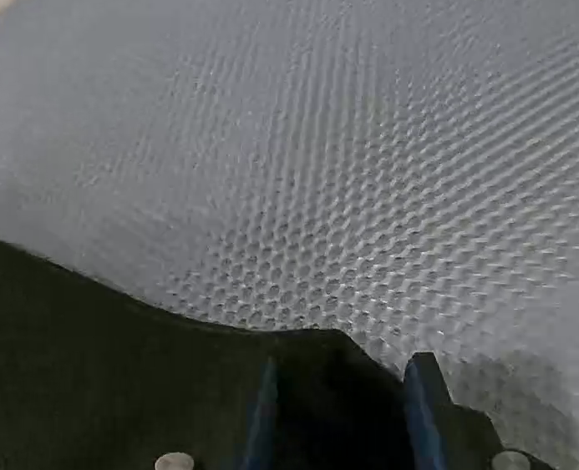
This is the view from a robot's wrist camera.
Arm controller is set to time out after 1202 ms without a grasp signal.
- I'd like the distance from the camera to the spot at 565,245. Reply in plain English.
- From the viewpoint of this photo, the spot at 565,245 is 148 mm away.
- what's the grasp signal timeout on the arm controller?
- The timeout is 1202 ms.
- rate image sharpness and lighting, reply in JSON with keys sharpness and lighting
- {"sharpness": "soft", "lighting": "dim"}
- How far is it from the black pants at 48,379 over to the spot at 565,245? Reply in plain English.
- From the black pants at 48,379 to the spot at 565,245 it is 190 mm.
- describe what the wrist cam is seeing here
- A dark, nearly black piece of fabric covers the lower part of the view, lying on a grey surface with a dimpled texture. Two dark bluish gripper fingers come in at the bottom, over the fabric.
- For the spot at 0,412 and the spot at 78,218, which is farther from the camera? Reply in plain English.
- Ranking the spot at 0,412 and the spot at 78,218 by depth, the farther comes out as the spot at 78,218.
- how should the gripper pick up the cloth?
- Pinch it gently by a raised fold or edge and lift slowly so it doesn't slip.
